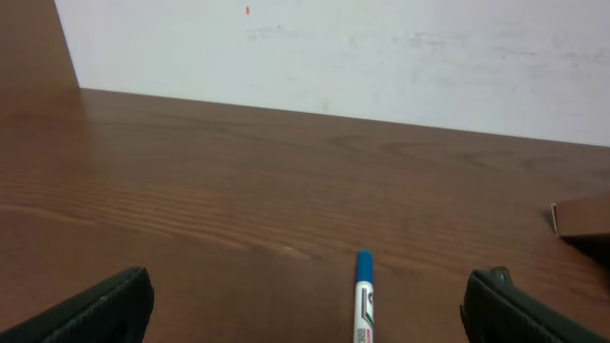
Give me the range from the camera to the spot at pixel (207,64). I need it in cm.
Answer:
63.0 centimetres
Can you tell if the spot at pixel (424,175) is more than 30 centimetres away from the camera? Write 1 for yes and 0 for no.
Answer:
1
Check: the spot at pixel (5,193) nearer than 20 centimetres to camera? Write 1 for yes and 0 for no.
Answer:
0
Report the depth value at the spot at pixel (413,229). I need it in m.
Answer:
0.369 metres
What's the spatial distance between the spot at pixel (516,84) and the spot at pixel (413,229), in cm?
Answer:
35.2 centimetres
